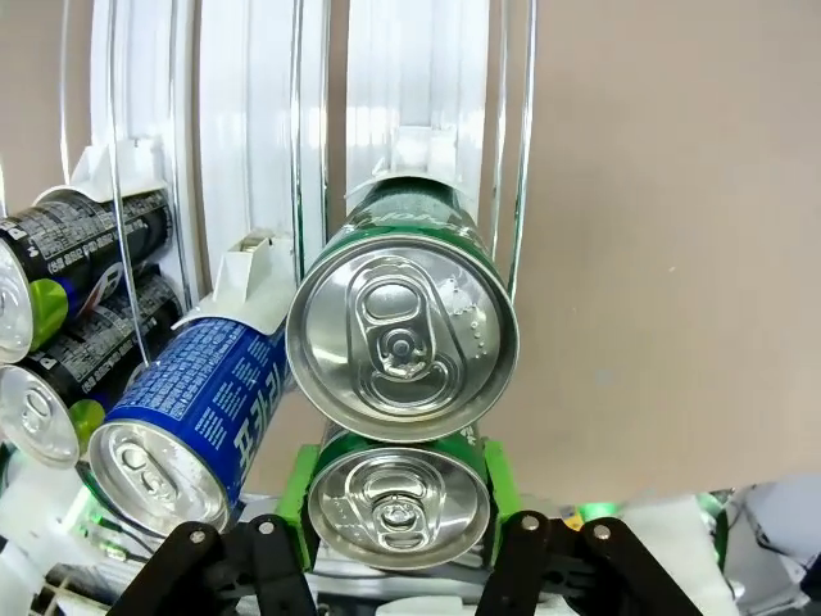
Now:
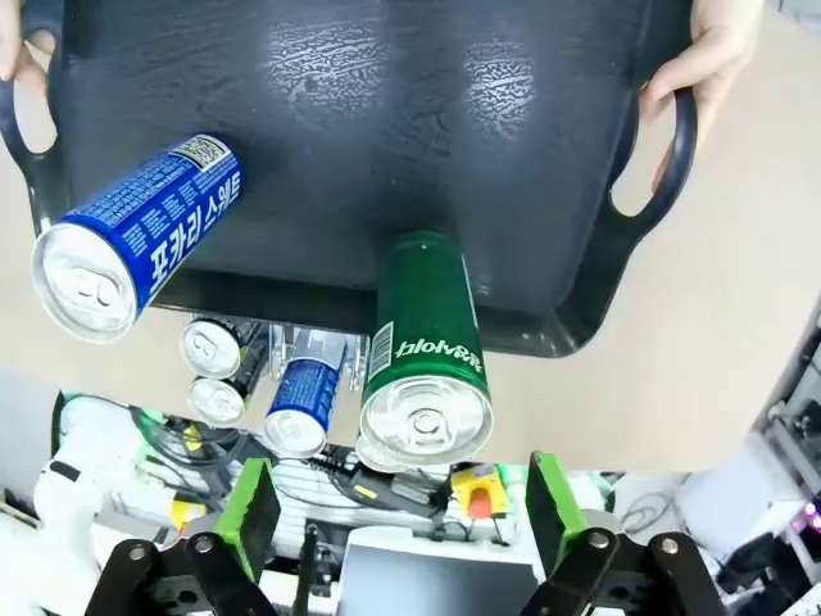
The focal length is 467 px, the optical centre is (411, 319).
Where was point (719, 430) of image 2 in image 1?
out of view
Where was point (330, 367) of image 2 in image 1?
[256, 331]
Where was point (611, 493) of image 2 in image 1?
[721, 512]
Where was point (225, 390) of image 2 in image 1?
[34, 388]
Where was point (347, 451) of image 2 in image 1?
hidden
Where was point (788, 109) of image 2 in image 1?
out of view
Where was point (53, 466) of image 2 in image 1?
out of view
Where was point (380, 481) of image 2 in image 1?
hidden
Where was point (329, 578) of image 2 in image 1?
out of view
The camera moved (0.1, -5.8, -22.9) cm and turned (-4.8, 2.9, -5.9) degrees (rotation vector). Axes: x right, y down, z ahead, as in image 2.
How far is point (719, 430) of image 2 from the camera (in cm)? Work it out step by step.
Same point in image 1: out of view, so can't triangulate
Estimated depth ≈ 53.8 cm
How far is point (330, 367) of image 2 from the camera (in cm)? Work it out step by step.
Same point in image 1: (256, 331)
Lens distortion: small
With the camera's turn undone = (256, 331) rotated by (4.8, -2.9, 5.9) degrees = (230, 274)
Parallax in x = 230 − 330 = -100 px
Pixels from centre = 230 − 411 = -181 px
Depth = (focal length × move right − pixels from centre × move ahead) ÷ parallax = (467 × 0.1 − (-181) × (-22.9)) ÷ (-100) = (46.7 − 4144.9) ÷ (-100) = -4098.2 ÷ (-100) = 41.0 cm
